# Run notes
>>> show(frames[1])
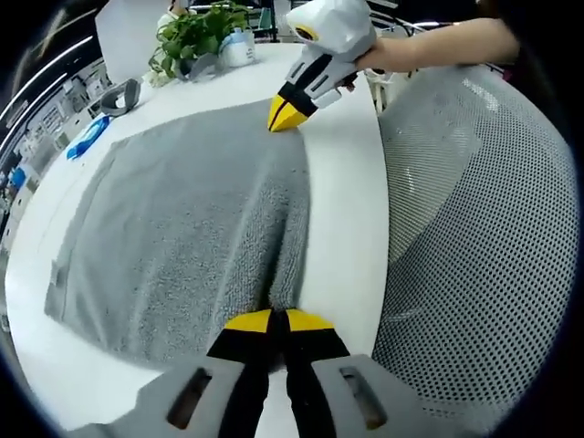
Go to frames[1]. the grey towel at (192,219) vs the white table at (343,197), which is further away white table
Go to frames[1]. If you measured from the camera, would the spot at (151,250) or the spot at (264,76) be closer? spot at (151,250)
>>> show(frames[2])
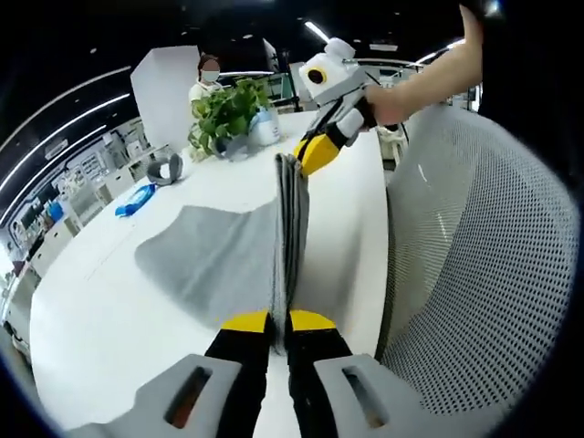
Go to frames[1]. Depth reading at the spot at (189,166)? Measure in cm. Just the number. 18.8
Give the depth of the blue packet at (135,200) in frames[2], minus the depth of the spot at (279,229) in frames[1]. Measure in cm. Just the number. 37.7
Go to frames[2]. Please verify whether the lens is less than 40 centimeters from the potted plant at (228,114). no
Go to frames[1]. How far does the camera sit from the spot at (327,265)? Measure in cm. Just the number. 14.1
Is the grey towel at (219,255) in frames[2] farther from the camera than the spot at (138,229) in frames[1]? yes
